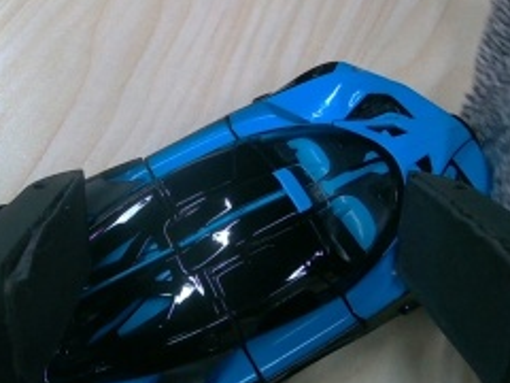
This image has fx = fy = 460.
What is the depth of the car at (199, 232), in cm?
10.4
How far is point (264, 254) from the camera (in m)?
0.104
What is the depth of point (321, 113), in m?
0.125
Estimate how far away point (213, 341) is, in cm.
9.8
